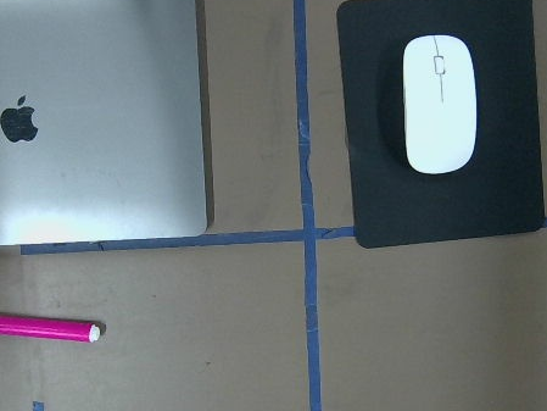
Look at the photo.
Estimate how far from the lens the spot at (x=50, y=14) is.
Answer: It's roughly 0.475 meters from the lens.
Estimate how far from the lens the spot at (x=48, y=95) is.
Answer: It's roughly 0.477 meters from the lens.
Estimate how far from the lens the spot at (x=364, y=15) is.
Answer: It's roughly 0.489 meters from the lens.
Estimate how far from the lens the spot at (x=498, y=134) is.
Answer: It's roughly 0.497 meters from the lens.
